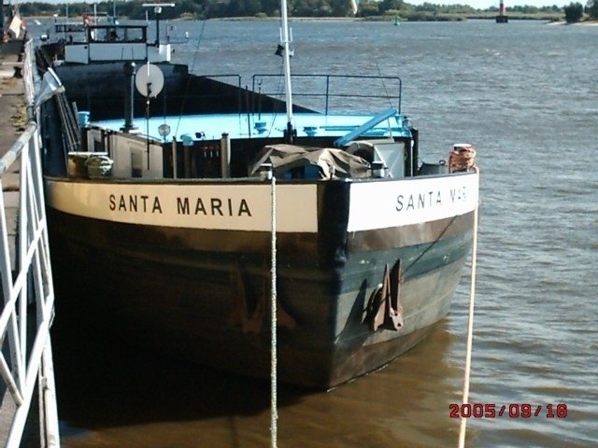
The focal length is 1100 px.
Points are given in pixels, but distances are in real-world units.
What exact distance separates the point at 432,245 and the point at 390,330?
2.96ft

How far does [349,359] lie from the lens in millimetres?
9984

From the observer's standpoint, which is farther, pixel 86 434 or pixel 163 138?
pixel 163 138

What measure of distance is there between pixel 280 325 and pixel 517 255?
692 cm

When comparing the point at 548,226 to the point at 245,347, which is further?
the point at 548,226

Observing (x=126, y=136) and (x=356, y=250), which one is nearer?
(x=356, y=250)

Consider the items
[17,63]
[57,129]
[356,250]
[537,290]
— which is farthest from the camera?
[17,63]

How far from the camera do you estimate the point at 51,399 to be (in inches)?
286

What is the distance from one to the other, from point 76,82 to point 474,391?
493 inches

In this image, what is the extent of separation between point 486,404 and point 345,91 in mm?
29946

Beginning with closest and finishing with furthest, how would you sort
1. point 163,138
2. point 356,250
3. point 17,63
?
point 356,250 → point 163,138 → point 17,63

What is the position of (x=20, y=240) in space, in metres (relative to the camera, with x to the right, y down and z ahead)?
(-1.73, 0.10, 6.83)

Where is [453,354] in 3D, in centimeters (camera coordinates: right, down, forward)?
(164, 138, 1167)

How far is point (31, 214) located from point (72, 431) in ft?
8.58

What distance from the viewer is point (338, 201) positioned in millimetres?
9195

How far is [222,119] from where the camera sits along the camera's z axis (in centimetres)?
1345

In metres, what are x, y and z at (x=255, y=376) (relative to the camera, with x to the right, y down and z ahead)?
(-0.40, 1.41, 10.21)

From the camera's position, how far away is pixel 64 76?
2139 centimetres

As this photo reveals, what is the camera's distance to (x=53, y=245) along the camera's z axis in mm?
12320

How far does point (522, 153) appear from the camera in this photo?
25359mm

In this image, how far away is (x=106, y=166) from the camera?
11.2m

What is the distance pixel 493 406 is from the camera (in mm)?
10172

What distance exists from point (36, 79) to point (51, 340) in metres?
15.1
